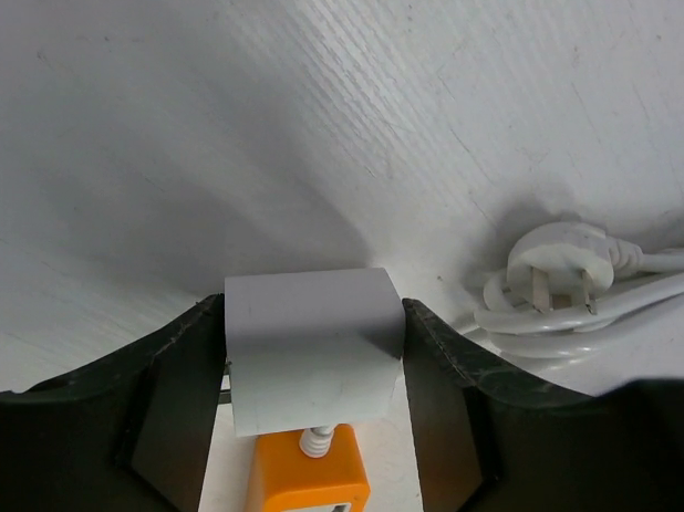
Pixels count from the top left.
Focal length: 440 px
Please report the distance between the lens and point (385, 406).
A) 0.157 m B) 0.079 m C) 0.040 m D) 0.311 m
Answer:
A)
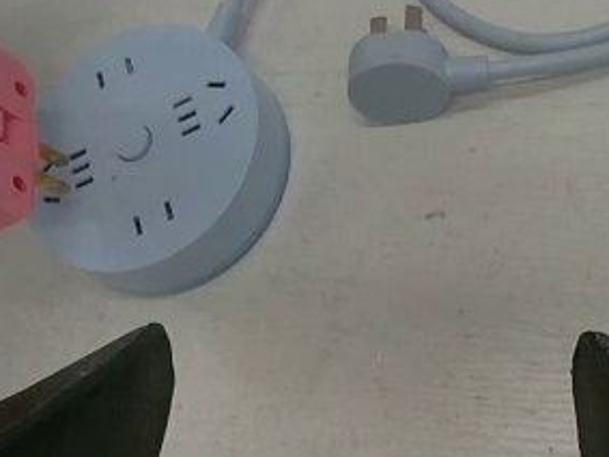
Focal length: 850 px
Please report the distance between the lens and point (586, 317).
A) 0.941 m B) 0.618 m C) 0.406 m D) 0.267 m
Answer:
D)
